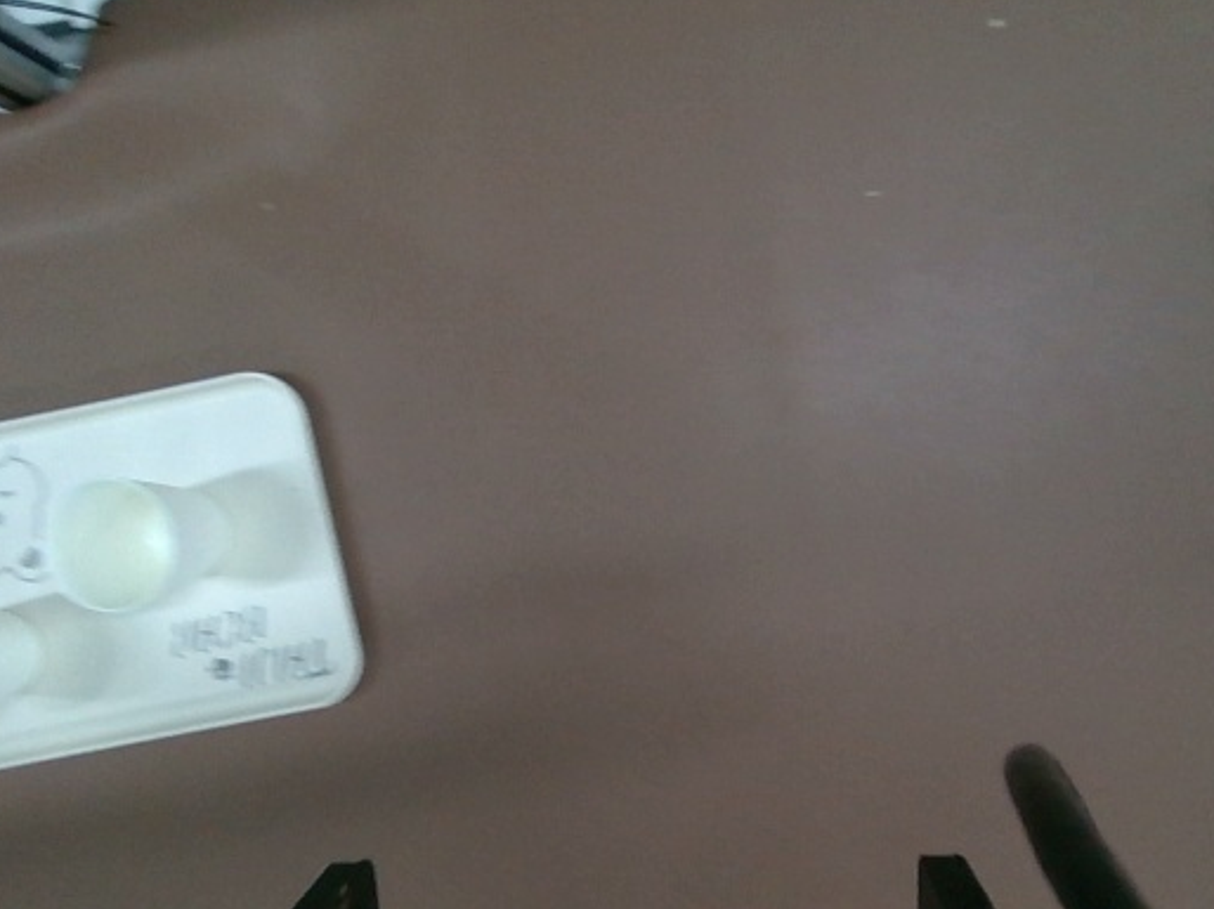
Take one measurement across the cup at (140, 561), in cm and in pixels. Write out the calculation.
Physical size ~ 7.2 cm
Edges: (140, 482), (140, 607)
Size in the image = 607 - 482 = 125 px
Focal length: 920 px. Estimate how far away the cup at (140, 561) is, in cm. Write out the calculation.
Depth = focal length * physical size / size in the image = 920 * 7.2 / 125 = 53.0 cm
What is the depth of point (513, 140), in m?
0.57
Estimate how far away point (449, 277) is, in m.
0.58
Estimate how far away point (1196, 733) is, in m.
0.60
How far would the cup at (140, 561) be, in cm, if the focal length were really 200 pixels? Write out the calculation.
Depth = focal length * physical size / size in the image = 200 * 7.2 / 125 = 11.5 cm
